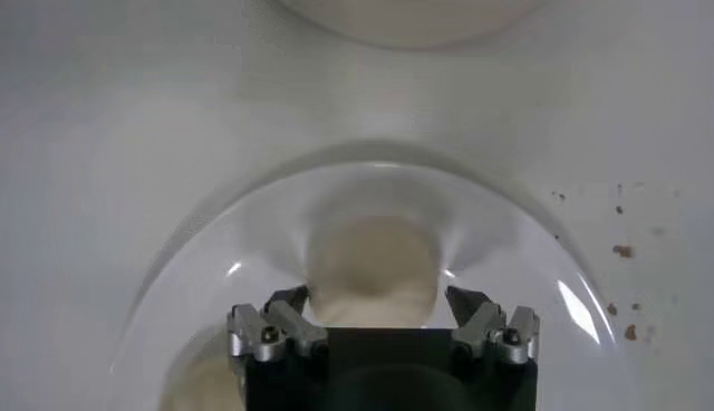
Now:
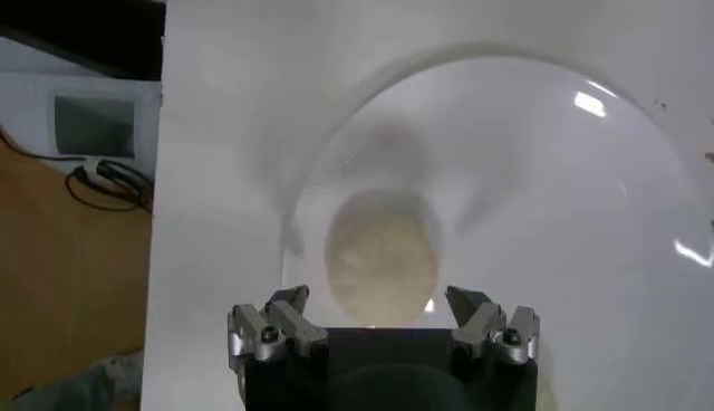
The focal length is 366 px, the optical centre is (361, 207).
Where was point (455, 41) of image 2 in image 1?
[320, 140]
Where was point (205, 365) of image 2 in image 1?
out of view
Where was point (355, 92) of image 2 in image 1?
[205, 204]
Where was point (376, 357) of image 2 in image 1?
on the gripper
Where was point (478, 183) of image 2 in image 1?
[351, 304]
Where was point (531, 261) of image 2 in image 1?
hidden
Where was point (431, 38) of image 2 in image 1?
[292, 138]
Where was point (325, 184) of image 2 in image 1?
[158, 324]
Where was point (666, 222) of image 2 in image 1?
[574, 337]
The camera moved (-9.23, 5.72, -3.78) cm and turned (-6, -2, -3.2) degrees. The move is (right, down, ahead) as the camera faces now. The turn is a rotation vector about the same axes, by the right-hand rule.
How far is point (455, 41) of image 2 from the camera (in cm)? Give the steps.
In image 1: (320, 140)
Lens distortion: small
Corrected for the turn = (320, 140) rotated by (6, 2, 3.2) degrees = (337, 98)
Shift in x = 337 - 455 = -118 px
Pixels from centre = 337 - 361 = -24 px
Depth = (focal length · move right - pixels from centre · move ahead) / shift = (366 · (-9.23) - (-24) · (-3.78)) / (-118) = (-3378.18 - 90.72) / (-118) = -3468.9 / (-118) = 29.4 cm
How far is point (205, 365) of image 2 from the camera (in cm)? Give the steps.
In image 1: out of view, so can't triangulate
Depth ≈ 28.1 cm
